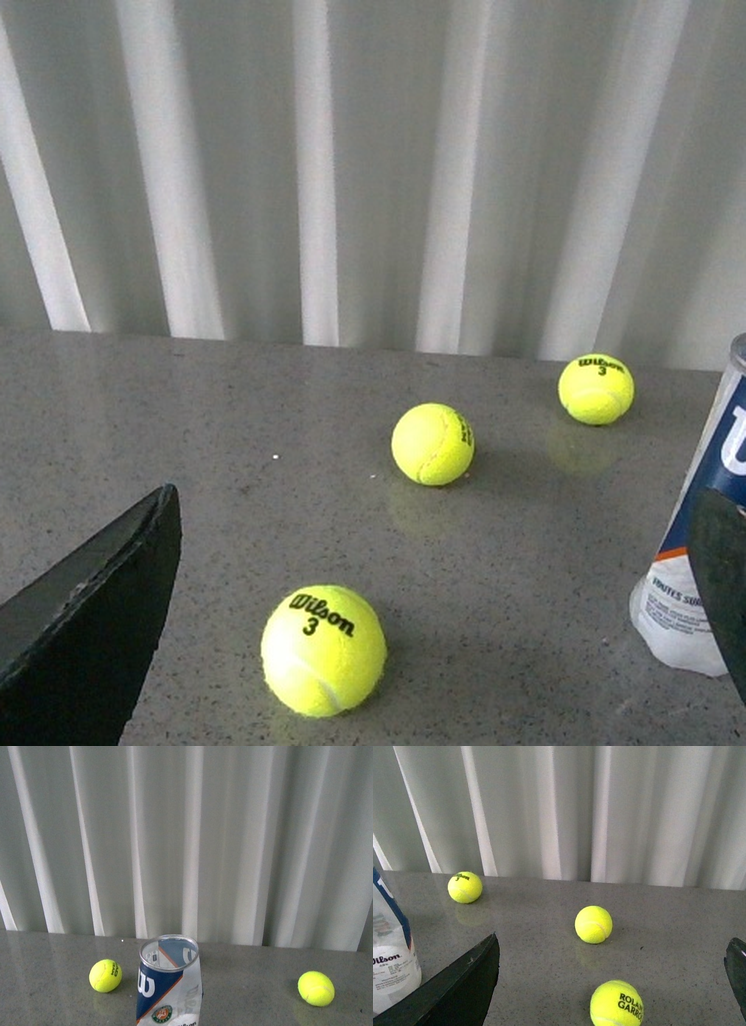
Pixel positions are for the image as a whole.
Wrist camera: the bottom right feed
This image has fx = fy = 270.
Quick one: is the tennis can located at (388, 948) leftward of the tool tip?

yes

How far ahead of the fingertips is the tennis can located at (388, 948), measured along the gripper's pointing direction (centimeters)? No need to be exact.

approx. 16cm

